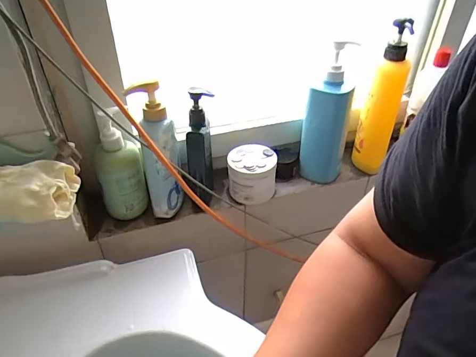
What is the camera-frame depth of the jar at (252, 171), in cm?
65.4
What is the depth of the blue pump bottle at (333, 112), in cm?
64.2
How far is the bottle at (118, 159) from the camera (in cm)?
57.4
